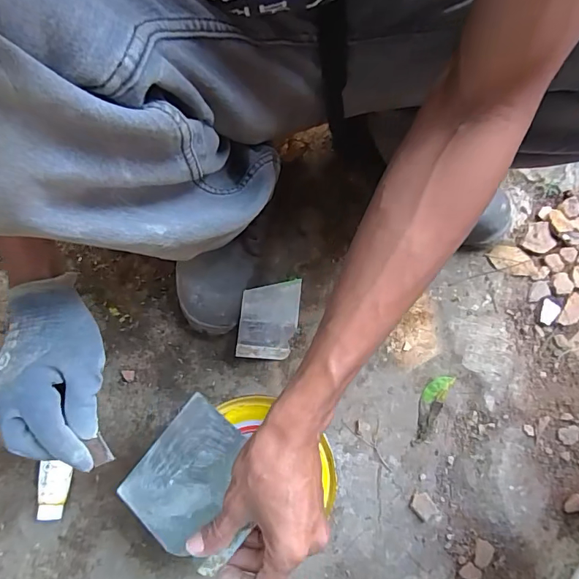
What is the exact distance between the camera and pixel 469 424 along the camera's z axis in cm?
58.9

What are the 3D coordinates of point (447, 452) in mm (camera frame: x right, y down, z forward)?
(209, 217, 577)

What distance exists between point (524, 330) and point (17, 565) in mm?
718

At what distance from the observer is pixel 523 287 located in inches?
25.29

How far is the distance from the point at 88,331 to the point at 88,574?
0.33m

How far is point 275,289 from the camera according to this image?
58.1 centimetres

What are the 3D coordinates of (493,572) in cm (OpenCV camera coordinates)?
(25.3, 35.3, 53.3)

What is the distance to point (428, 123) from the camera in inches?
13.08

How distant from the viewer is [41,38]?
0.17 meters

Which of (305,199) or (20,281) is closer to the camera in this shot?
(20,281)

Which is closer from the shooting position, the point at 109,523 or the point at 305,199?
the point at 109,523

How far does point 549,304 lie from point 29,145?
65.9 cm

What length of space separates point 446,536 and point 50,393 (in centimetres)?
50.1

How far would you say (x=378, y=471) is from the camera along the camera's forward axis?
558 mm

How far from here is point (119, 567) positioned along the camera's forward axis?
48.8cm

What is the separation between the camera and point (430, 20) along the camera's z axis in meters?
0.38

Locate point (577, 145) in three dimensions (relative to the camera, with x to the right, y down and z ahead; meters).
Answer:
(0.241, -0.120, 0.390)

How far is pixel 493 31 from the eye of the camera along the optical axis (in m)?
0.27

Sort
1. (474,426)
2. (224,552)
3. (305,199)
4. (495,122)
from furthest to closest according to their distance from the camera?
1. (305,199)
2. (474,426)
3. (224,552)
4. (495,122)

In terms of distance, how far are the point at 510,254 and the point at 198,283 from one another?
448mm

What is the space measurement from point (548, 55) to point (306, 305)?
39.3 centimetres

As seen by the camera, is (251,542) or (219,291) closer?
(251,542)

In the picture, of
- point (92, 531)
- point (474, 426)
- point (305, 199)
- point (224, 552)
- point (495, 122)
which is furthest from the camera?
point (305, 199)
